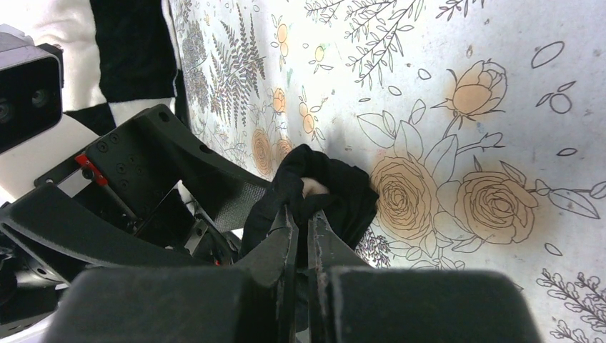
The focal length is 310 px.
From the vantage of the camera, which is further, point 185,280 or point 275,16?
point 275,16

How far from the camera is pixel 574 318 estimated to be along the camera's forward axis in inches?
3.58

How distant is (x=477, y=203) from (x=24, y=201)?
0.17 meters

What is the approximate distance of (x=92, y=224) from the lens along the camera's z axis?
0.434ft

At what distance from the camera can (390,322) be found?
0.03 m

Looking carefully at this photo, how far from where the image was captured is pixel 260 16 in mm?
216

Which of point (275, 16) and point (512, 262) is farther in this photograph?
point (275, 16)

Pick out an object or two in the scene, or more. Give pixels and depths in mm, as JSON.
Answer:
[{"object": "black cloth", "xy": [342, 193], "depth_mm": 150}]

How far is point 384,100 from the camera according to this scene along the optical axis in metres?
0.14

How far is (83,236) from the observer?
128 millimetres

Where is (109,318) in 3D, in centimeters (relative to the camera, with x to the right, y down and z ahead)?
(-2.0, 1.5, 3.2)

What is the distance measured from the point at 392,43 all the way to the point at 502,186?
69 millimetres

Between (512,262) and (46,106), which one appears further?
(46,106)

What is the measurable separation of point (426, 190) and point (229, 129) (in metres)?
0.24

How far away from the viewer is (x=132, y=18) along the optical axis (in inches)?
16.01

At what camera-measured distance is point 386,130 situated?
13.9cm

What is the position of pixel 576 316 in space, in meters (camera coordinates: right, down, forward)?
(0.080, 0.042, 0.090)
